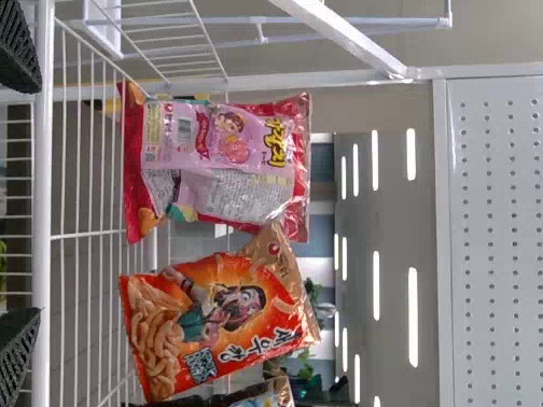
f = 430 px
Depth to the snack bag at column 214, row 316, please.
approx. 44.4 centimetres

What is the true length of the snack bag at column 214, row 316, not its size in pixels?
approx. 19.8 centimetres

